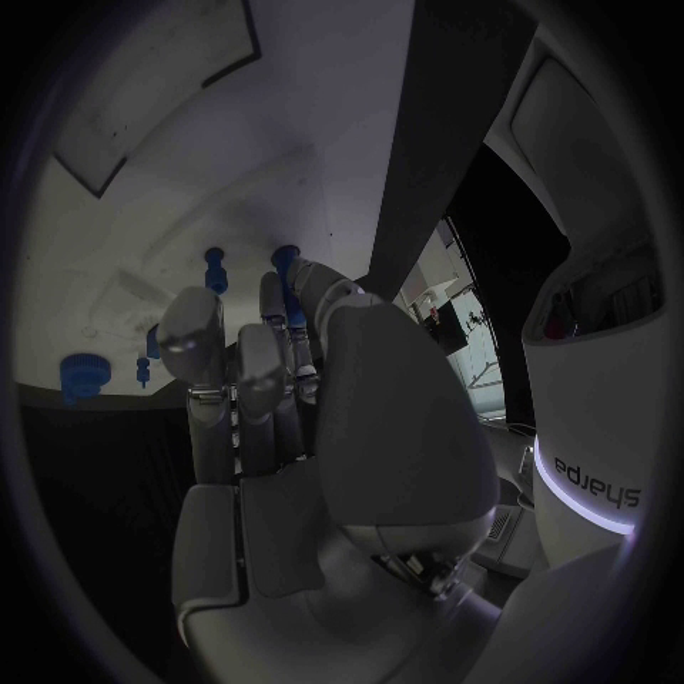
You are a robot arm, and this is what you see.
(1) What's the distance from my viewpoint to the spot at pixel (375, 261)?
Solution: I'd estimate 223 mm.
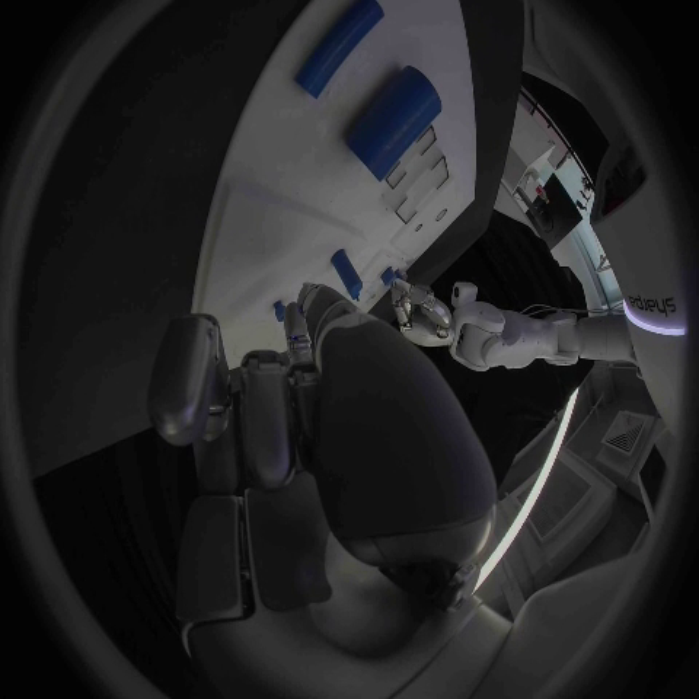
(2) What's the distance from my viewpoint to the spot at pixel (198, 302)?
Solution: I'd estimate 122 mm.
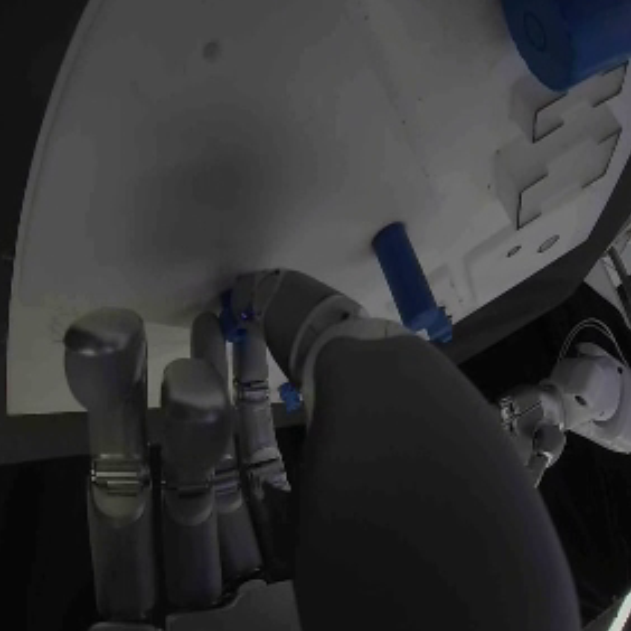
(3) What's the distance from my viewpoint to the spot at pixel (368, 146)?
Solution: I'd estimate 92 mm.
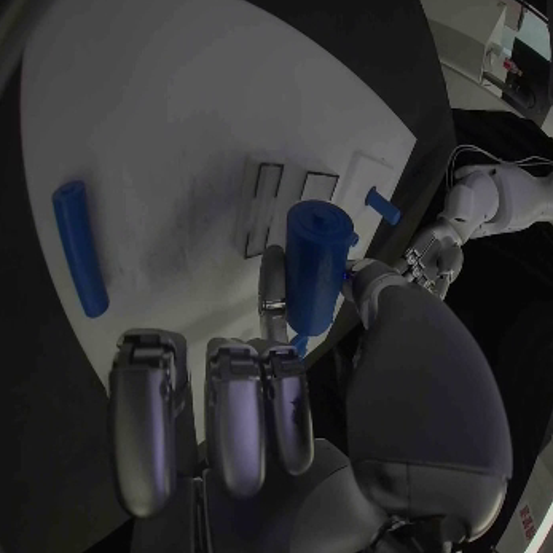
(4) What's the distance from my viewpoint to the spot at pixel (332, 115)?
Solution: I'd estimate 148 mm.
